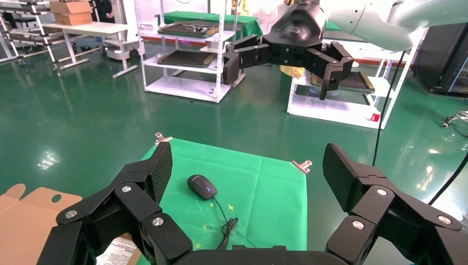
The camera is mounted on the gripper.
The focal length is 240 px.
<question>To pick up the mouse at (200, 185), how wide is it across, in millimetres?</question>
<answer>54</answer>
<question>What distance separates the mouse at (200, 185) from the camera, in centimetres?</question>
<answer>72.8</answer>
